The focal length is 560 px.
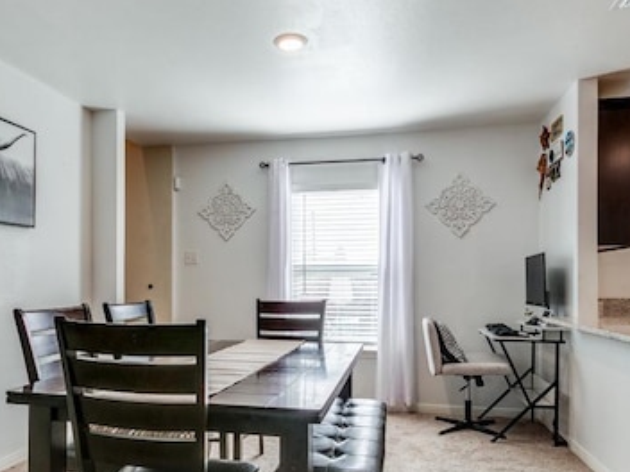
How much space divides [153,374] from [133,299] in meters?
3.74

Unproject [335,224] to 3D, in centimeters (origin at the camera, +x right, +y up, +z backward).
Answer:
(16, 9, -482)

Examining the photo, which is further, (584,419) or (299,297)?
(299,297)

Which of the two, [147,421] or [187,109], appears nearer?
[147,421]

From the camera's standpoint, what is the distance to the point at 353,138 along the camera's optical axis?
4808 mm

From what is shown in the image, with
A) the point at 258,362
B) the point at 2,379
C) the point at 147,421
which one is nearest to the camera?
the point at 147,421

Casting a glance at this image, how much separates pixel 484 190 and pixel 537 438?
1915 millimetres

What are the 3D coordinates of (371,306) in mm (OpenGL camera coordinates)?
(468, -608, -4750)

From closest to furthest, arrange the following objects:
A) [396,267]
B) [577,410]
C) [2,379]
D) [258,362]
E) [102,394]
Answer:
1. [102,394]
2. [258,362]
3. [2,379]
4. [577,410]
5. [396,267]

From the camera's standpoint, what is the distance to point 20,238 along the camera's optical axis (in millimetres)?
3175

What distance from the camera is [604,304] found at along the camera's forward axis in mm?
4234

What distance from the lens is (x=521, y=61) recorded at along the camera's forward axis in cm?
323

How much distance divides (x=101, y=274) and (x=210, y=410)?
2683 millimetres

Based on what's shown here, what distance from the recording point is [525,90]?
3.73 metres

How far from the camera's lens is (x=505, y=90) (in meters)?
3.72

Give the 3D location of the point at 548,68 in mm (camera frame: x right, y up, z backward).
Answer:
(1323, 948, -3339)

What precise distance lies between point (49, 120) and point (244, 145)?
181cm

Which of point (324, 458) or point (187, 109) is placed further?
point (187, 109)

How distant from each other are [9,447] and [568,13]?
3651 mm

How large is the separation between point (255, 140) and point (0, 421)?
9.74 ft

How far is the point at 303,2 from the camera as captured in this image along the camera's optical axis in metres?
2.46

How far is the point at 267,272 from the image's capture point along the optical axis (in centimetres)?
479

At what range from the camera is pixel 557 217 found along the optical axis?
3.98 metres
